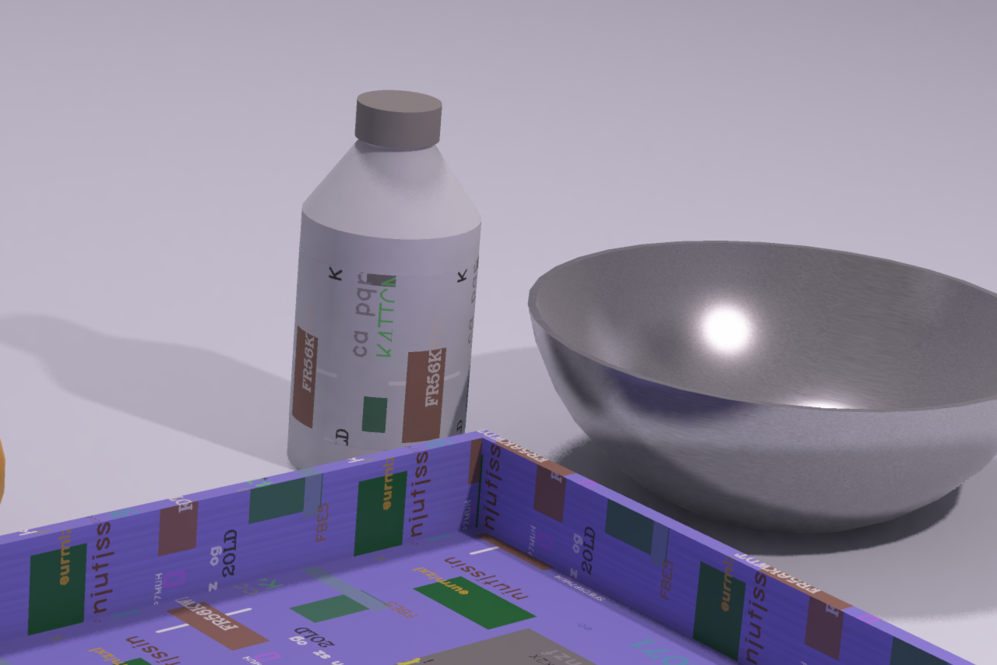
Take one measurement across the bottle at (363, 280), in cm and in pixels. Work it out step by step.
True span: about 6.3 cm
Edges: (298, 276), (476, 288)
Span in pixels = sqrt((476 - 298)^2 + (288 - 276)^2) = 178 px
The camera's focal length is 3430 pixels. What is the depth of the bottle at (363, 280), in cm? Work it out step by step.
Depth = focal length * true span / span in pixels = 3430 * 6.3 / 178 = 121.4 cm
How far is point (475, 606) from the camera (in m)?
1.11
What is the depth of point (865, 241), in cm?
155.5
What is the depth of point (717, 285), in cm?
130.8
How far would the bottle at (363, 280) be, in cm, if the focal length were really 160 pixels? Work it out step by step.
Depth = focal length * true span / span in pixels = 160 * 6.3 / 178 = 5.7 cm
